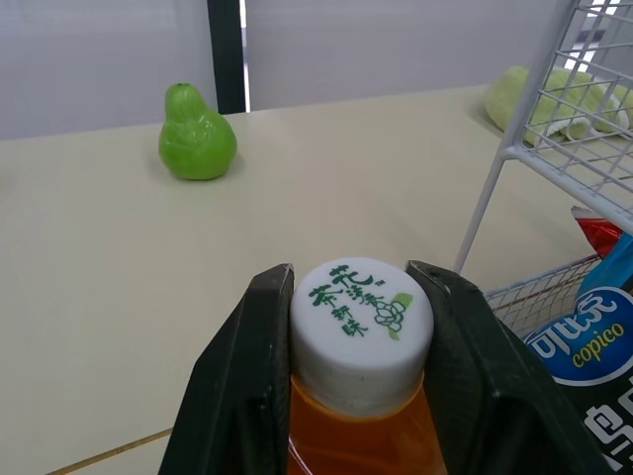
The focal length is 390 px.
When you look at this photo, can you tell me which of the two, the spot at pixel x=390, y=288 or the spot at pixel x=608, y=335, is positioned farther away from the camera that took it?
The spot at pixel x=608, y=335.
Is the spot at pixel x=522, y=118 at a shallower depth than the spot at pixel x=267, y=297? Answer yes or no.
No.
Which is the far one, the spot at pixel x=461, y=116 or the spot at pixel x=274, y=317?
The spot at pixel x=461, y=116.
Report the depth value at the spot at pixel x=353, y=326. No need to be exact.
~3 in.
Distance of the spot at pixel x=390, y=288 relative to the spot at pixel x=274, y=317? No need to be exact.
~1 in.
